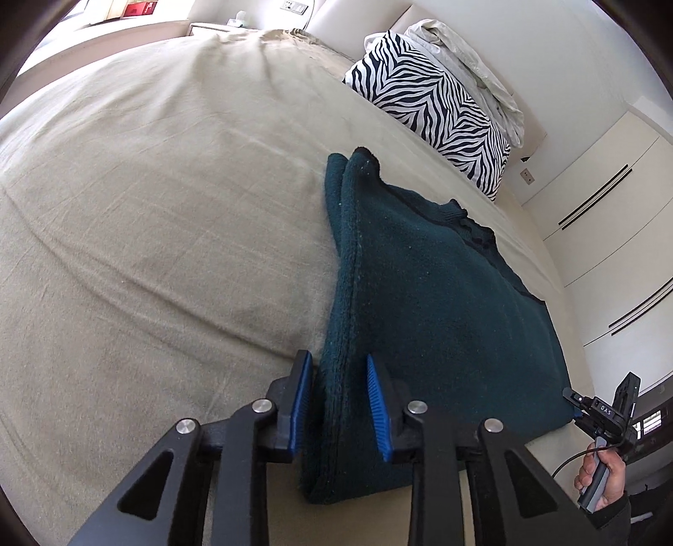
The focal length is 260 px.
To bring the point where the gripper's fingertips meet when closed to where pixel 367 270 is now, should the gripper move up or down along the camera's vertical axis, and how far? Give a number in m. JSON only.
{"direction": "up", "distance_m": 0.046}

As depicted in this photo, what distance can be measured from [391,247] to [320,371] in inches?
3.95

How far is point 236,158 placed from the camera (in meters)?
0.15

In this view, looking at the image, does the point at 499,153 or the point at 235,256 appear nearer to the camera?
the point at 235,256

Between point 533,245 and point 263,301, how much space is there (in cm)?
96.8

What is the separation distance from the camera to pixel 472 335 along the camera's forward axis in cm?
18.2

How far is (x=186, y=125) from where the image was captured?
0.14 meters

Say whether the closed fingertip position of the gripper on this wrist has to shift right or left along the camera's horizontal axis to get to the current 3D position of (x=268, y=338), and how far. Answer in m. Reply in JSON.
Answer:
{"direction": "left", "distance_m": 0.030}

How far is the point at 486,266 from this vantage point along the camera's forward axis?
0.859 feet

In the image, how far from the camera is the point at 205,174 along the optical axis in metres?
0.13

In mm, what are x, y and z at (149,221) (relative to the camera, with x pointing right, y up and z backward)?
(-93, 34, -100)

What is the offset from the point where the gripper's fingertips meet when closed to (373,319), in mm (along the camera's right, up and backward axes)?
(20, 19, -3)

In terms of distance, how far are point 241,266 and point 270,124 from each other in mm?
169

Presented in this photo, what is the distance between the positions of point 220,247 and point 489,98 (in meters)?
1.02

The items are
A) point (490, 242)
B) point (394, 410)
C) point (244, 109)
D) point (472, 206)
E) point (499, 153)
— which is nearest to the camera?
point (394, 410)

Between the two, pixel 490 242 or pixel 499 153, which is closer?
pixel 490 242

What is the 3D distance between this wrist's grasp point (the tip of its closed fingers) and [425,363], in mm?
56

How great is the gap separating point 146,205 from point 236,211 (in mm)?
52

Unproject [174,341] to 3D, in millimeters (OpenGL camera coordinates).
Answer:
(-65, -20, -86)

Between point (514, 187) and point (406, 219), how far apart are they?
7.380 feet

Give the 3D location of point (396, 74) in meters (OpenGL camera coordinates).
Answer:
(0.156, 0.564, -0.482)

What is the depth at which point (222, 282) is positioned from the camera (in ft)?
0.36

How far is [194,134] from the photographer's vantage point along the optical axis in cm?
14.3

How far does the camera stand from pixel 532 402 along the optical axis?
202 mm

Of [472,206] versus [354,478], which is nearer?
[354,478]

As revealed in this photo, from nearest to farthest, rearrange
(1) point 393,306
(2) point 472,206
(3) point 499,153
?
1. (1) point 393,306
2. (2) point 472,206
3. (3) point 499,153

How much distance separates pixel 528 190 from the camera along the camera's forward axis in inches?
65.97
